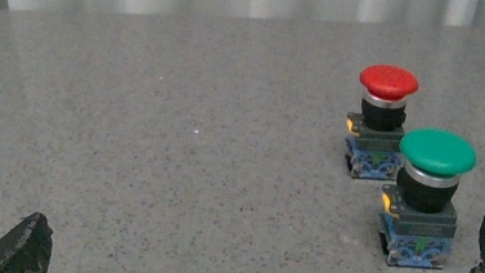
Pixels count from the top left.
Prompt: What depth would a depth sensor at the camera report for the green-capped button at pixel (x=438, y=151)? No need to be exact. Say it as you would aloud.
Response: Two hundred sixty-eight millimetres.

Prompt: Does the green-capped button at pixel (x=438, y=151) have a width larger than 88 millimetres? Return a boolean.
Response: False

